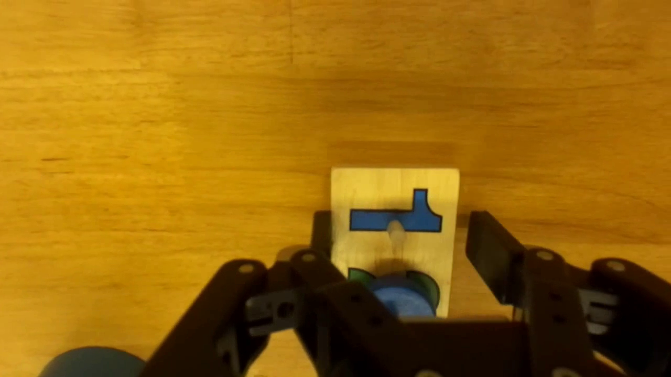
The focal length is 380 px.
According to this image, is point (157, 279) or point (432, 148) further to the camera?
point (157, 279)

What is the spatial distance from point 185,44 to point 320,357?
0.435ft

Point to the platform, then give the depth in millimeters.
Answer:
(392,180), 160 millimeters

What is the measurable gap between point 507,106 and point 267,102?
0.331ft

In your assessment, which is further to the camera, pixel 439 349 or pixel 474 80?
pixel 474 80

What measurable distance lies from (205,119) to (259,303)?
93 millimetres

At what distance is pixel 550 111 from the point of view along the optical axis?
0.16 m

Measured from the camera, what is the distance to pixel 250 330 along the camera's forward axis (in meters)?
0.11

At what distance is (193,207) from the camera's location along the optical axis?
178 millimetres

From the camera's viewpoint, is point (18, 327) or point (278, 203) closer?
point (278, 203)

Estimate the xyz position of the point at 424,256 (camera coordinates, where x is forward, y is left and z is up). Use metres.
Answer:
(0.163, -0.037, -0.028)

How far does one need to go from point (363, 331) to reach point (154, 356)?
0.04 meters

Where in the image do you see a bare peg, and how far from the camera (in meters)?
[397,231], 0.160 meters

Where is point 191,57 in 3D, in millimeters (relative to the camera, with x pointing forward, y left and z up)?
(160, 60, 55)

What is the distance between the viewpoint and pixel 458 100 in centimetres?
16.1

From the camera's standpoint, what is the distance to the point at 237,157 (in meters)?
0.17

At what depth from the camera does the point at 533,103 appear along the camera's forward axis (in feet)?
0.53

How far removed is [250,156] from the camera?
0.17 meters

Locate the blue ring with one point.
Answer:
(402, 303)

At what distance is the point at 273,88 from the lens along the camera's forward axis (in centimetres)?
16.2
